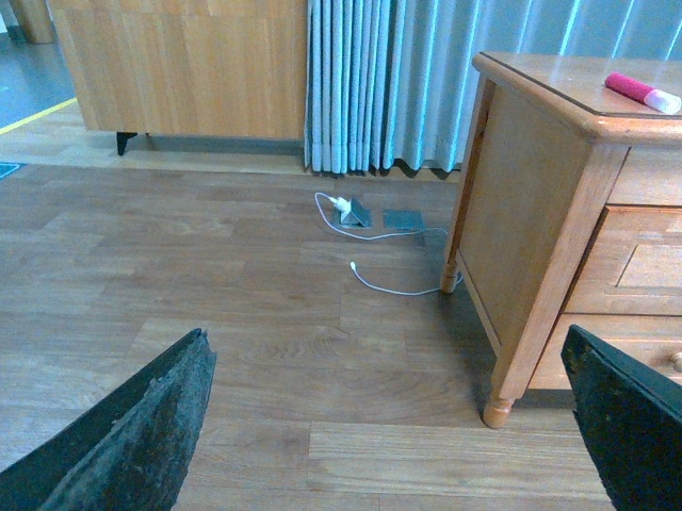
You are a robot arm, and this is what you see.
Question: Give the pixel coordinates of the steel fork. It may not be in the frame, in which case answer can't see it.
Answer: can't see it

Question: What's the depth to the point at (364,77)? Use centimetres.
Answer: about 141.0 centimeters

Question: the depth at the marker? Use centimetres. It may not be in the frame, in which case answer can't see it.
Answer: about 44.4 centimeters

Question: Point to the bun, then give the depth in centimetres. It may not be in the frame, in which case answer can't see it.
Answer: can't see it

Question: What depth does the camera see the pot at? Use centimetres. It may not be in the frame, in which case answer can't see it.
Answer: can't see it

